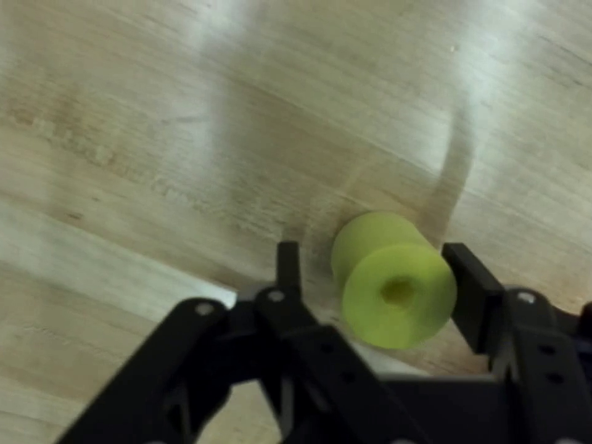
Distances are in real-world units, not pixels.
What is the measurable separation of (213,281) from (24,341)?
0.276 ft

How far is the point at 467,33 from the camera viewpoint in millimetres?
159

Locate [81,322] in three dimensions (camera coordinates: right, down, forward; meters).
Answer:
(-0.089, 0.042, 0.187)

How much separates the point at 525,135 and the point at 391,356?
10.5 centimetres

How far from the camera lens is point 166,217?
0.574ft

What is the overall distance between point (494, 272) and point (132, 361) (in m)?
0.149

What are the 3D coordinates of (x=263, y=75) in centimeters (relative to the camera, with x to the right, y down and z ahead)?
(-1.2, -5.2, 16.0)

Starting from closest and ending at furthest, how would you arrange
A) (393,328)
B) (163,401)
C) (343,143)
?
(163,401) → (393,328) → (343,143)

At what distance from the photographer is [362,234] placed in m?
0.158

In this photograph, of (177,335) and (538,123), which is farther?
(538,123)

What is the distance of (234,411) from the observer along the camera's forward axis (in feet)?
0.670

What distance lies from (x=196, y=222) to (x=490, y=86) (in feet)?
0.396

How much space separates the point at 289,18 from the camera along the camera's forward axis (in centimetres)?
15.5

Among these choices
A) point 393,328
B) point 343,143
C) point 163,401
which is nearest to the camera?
point 163,401

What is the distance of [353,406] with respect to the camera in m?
0.077

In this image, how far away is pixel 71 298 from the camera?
0.184 m

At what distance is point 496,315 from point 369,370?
6.0 centimetres

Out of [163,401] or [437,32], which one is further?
[437,32]

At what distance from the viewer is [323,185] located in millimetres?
174

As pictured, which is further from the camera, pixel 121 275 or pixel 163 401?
pixel 121 275

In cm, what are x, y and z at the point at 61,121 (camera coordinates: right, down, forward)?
(-8.4, -3.6, 16.2)

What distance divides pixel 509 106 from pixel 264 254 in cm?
10.8

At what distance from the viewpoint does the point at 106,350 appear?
0.629ft
